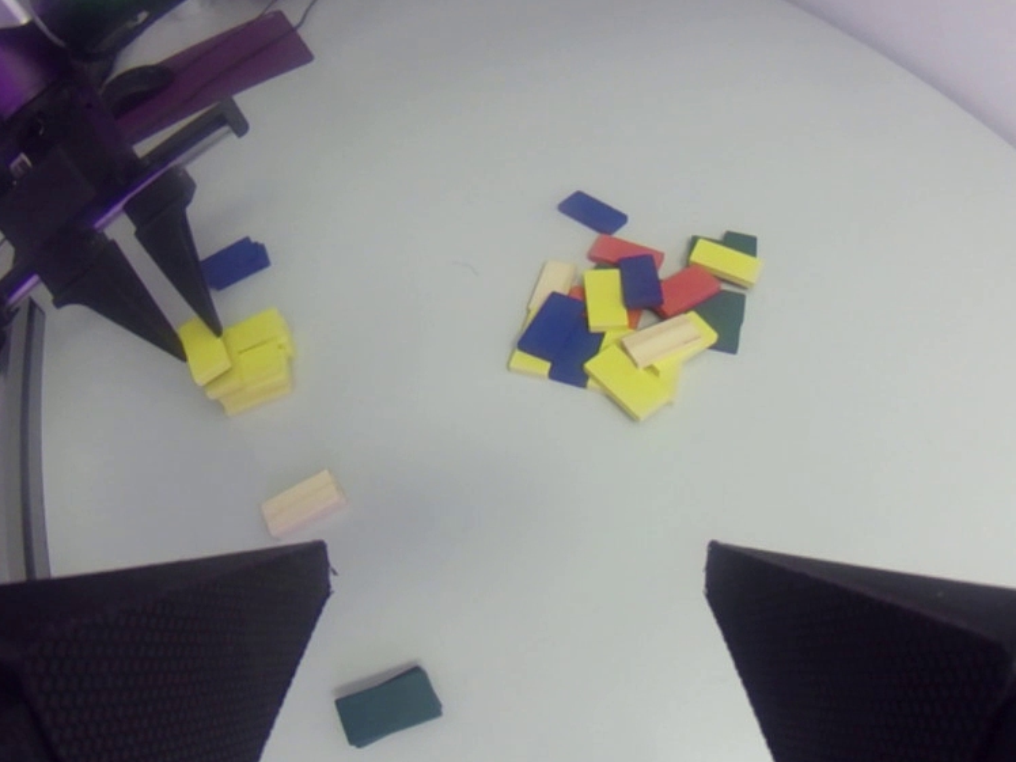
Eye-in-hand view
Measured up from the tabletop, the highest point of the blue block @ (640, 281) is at 17 millimeters.
